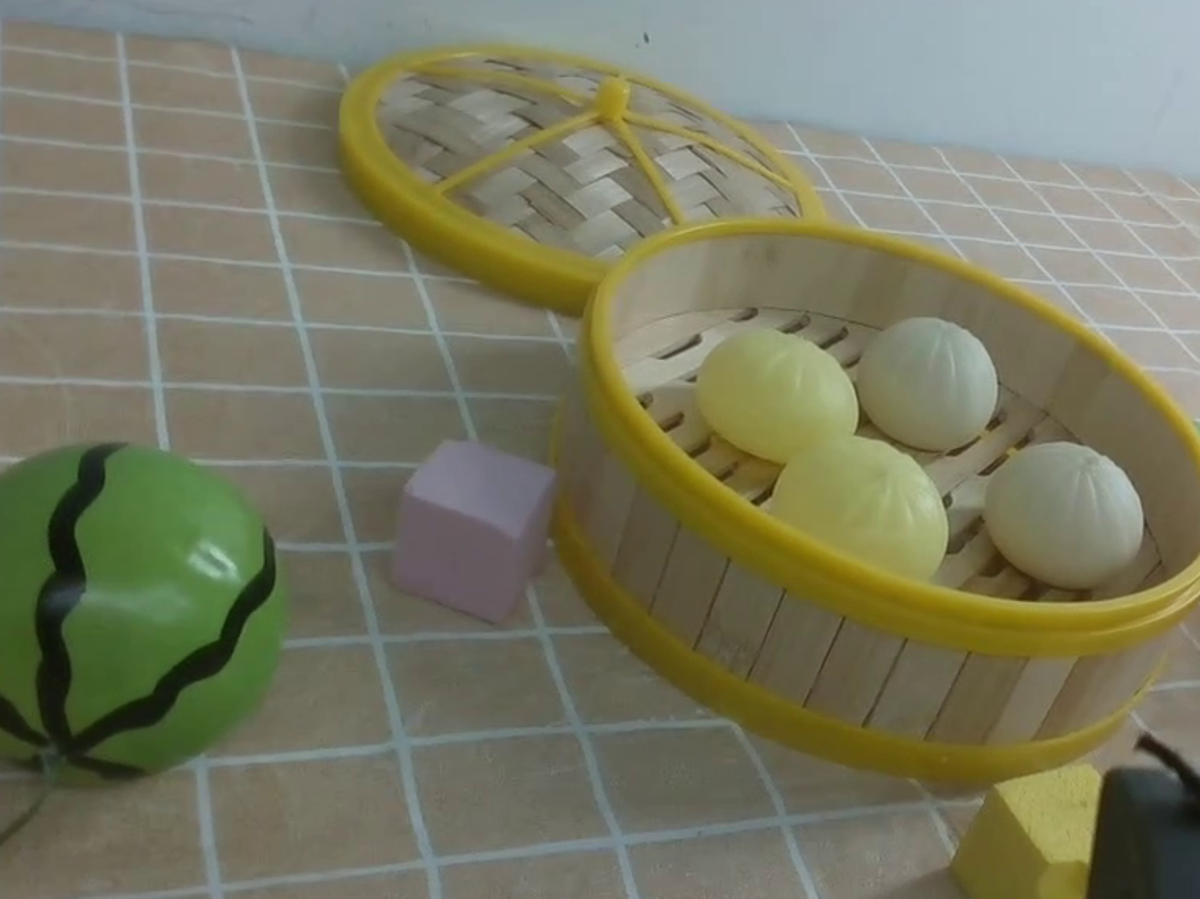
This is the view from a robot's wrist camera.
the basket at pixel 964,677 width across = 19.6 cm
lens-to-basket at pixel 964,677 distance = 39.2 cm
